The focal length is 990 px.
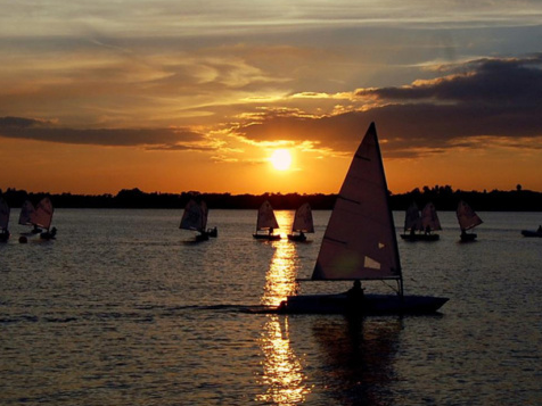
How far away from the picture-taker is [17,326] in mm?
51339

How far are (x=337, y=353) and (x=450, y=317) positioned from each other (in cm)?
1484

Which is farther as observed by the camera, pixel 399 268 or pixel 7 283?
pixel 7 283

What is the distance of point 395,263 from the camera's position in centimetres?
5268

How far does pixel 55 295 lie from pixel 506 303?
99.8 ft

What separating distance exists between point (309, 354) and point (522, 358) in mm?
9186

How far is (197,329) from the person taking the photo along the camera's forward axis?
5100 centimetres

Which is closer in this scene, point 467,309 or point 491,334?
point 491,334

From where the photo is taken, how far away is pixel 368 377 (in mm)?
38127

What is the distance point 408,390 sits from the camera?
118 ft

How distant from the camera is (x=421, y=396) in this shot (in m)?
34.9

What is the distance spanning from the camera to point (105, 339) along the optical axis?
155ft

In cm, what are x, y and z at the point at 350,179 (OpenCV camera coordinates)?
(420, -126, 5246)

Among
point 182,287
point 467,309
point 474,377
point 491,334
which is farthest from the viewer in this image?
point 182,287

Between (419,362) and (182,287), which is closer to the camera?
(419,362)

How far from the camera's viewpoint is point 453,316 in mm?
57296

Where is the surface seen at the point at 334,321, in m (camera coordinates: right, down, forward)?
(3.46, 6.47, 54.30)

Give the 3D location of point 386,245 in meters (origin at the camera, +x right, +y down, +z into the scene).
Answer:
(6.16, 2.25, 52.74)

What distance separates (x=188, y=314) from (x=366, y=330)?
11.8 metres

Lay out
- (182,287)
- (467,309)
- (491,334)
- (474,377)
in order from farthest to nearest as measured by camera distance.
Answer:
(182,287) > (467,309) > (491,334) > (474,377)

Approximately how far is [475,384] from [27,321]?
2663 centimetres

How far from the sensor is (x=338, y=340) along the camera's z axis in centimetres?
4737

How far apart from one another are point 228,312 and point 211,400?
2520 cm
